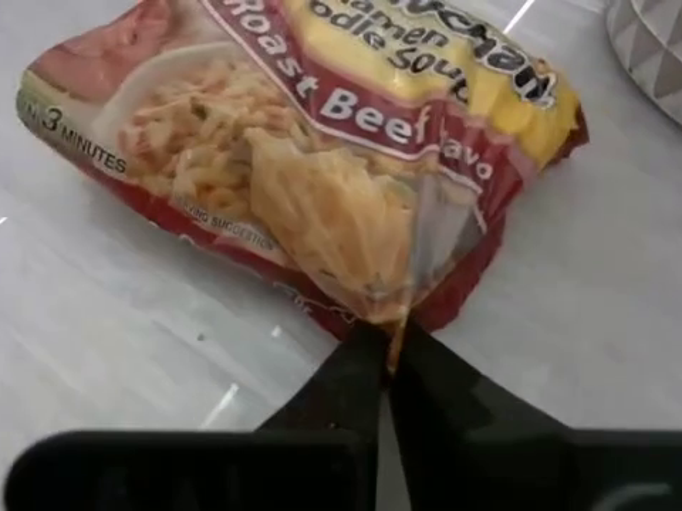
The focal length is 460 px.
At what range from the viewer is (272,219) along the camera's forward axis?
0.099m

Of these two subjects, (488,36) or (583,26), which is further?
(583,26)

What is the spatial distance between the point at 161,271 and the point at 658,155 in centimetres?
16.7

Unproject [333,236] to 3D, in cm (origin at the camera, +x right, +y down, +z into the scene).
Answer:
(-0.2, -0.4, 9.5)

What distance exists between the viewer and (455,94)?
11.1cm

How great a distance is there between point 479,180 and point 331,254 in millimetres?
39

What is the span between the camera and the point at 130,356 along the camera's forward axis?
0.107m

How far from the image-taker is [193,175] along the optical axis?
0.331 ft

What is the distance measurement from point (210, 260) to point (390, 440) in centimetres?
6.4

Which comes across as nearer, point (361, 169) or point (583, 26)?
point (361, 169)

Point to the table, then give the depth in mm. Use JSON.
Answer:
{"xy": [46, 327], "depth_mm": 109}

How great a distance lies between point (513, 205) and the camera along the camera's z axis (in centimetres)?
14.2

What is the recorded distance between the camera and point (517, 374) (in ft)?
0.380

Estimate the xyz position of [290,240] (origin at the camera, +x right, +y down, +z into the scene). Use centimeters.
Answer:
(-1.1, -0.3, 9.8)

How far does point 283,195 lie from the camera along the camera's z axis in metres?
0.097

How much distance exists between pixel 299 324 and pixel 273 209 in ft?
0.107

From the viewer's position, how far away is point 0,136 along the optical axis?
0.134 meters

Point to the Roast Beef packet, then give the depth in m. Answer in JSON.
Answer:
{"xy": [301, 142], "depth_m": 0.100}

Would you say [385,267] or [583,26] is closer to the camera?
[385,267]
